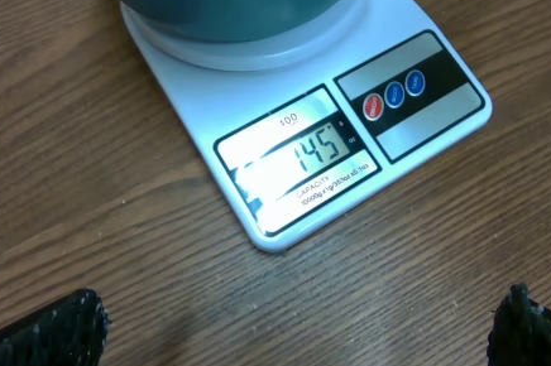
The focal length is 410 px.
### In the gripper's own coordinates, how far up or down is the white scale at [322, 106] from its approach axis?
0.7 centimeters up.

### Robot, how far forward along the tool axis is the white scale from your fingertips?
Approx. 13.7 centimeters.

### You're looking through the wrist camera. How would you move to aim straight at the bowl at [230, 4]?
2.9 centimeters left, 6.0 centimeters up.

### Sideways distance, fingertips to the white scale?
0.9 centimeters right.

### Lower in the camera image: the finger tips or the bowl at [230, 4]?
The finger tips.

